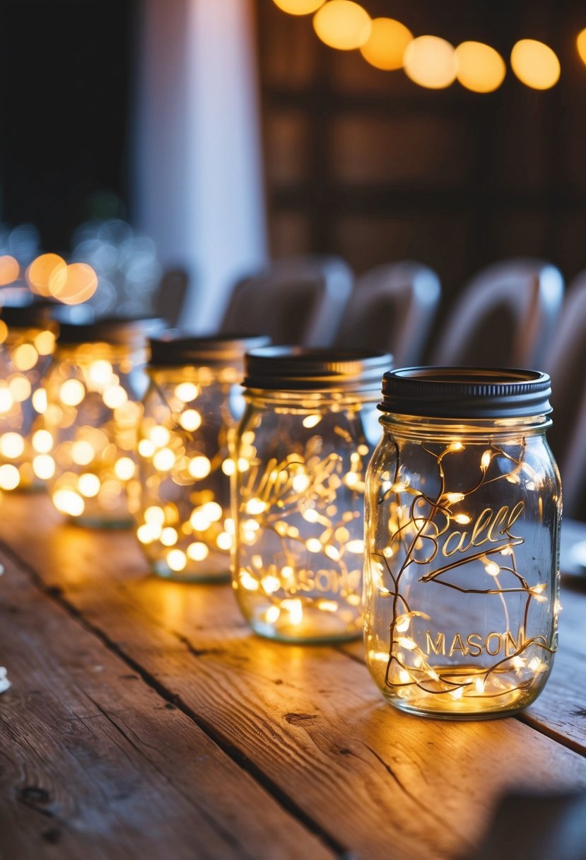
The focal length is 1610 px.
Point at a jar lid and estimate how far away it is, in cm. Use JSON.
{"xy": [466, 393], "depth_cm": 63.6}
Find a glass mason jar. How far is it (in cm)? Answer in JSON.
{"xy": [462, 542], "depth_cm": 66.7}
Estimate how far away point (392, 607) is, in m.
0.68
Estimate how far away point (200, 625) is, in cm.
79.6
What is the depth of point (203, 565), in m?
0.88
